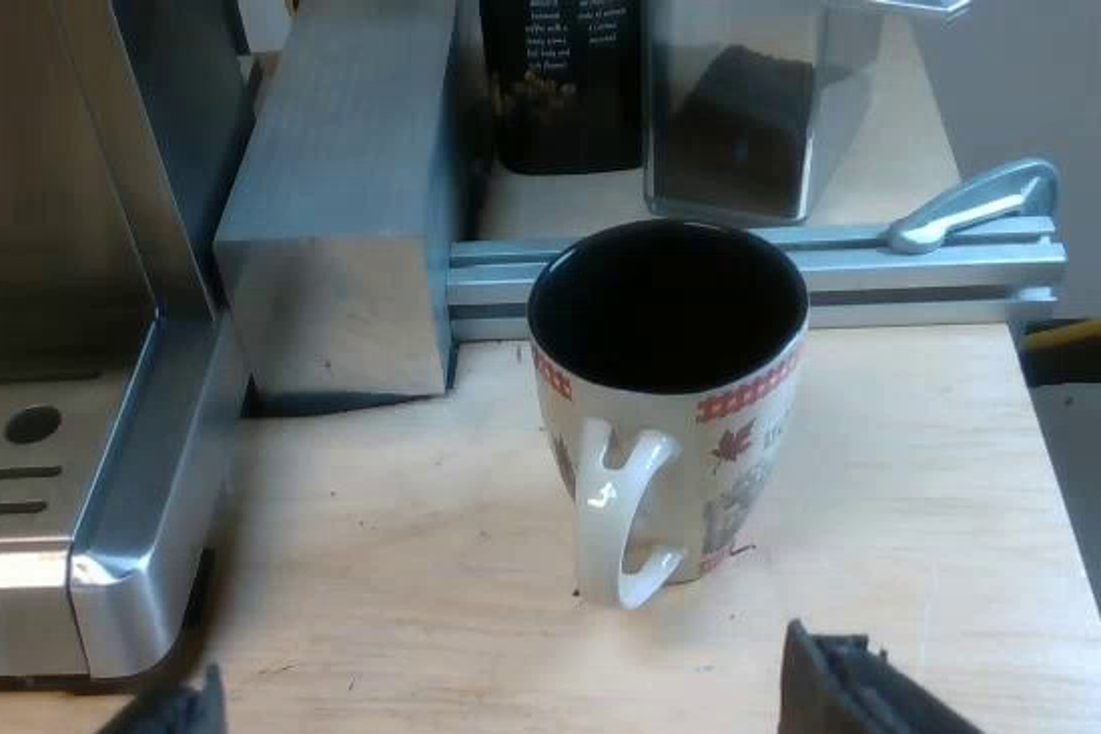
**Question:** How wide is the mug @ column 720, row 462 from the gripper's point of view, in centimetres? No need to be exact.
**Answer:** Approximately 7 cm

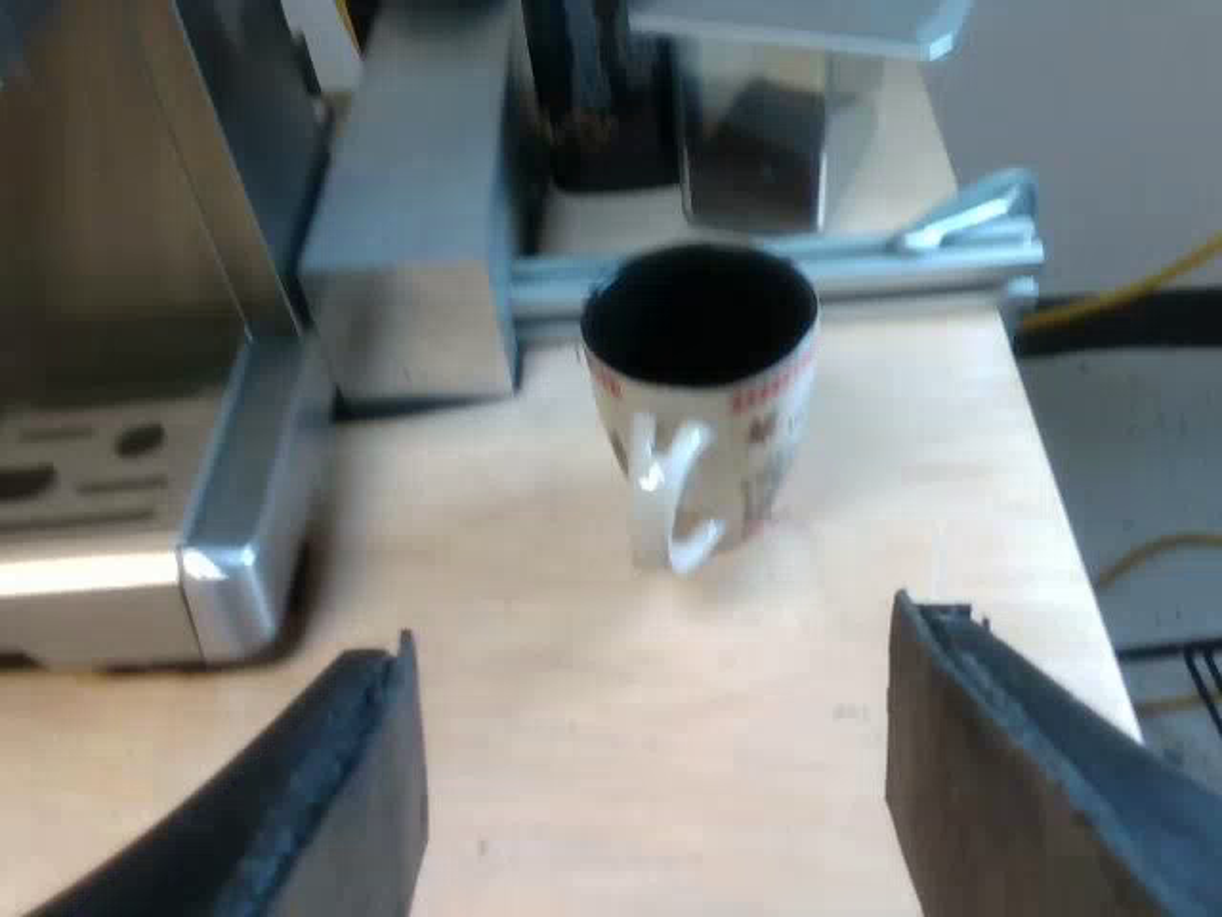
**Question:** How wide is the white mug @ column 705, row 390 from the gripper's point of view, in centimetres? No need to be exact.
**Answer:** Approximately 7 cm

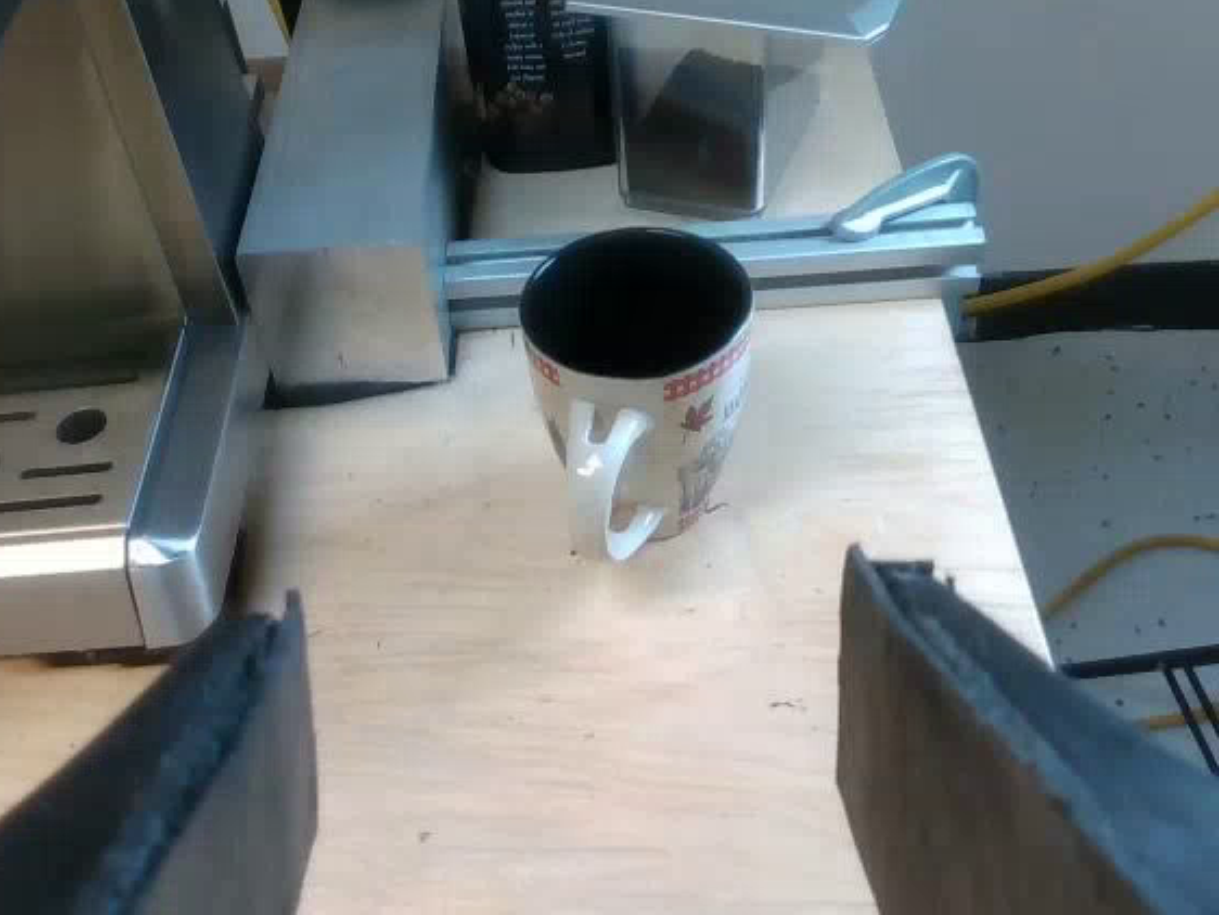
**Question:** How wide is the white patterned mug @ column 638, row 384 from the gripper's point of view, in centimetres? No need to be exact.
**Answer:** Approximately 7 cm

